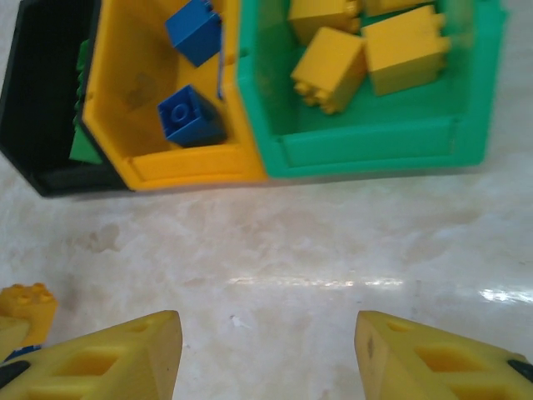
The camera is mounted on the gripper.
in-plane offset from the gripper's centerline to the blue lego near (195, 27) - Left: 6 cm and up: 9 cm.
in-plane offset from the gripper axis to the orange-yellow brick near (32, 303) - Left: 19 cm and down: 11 cm.
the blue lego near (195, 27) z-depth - 26 cm.
